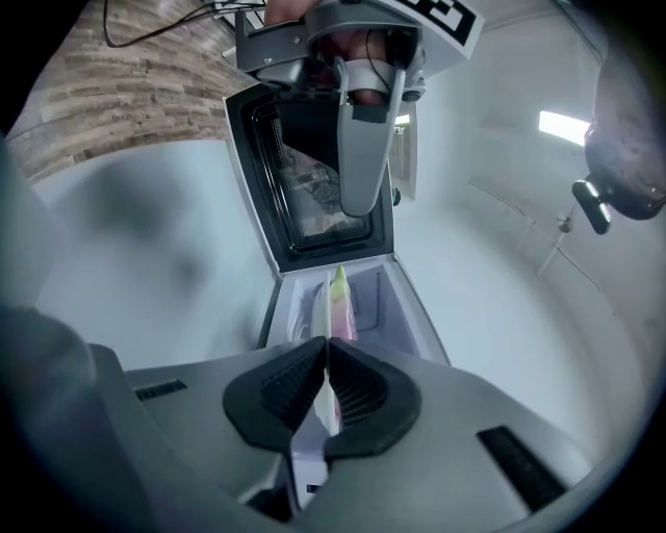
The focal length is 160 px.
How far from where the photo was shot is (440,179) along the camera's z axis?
2.104m

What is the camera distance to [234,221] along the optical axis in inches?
8.78

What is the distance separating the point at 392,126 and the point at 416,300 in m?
0.224

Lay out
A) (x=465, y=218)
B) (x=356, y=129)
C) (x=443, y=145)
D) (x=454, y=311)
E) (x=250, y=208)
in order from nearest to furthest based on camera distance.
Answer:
1. (x=356, y=129)
2. (x=250, y=208)
3. (x=454, y=311)
4. (x=443, y=145)
5. (x=465, y=218)

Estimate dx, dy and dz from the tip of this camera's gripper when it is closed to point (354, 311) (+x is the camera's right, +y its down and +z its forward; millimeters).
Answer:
(76, 92, 340)

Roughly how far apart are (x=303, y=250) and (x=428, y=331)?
25.0 cm

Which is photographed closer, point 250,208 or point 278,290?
point 250,208

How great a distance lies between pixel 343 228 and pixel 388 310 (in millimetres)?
197

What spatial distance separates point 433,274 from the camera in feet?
4.777

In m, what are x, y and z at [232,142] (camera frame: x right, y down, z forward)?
(-0.168, -0.206, 0.204)

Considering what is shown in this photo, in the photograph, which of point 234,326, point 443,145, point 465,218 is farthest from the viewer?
point 465,218

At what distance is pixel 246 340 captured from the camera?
7.74 inches

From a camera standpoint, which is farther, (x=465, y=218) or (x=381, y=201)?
(x=465, y=218)

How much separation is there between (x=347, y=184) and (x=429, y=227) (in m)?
2.480

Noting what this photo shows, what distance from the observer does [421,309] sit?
205 millimetres

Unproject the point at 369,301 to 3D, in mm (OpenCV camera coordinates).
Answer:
(102, 101, 394)

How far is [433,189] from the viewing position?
2236 mm

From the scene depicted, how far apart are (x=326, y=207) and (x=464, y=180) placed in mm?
3184

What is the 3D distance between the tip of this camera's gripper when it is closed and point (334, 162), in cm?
13.5

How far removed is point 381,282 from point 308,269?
0.154m

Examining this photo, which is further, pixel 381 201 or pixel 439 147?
pixel 439 147

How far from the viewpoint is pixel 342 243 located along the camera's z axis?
297mm

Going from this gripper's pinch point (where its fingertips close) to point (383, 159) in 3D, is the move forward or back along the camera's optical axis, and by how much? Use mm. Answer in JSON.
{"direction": "back", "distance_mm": 18}

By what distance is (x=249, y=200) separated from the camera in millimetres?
252

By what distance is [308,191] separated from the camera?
26.2cm

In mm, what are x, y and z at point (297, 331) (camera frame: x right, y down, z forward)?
(-59, 121, 258)

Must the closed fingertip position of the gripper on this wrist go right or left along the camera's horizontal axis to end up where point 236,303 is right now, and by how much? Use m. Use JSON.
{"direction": "left", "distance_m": 0.124}
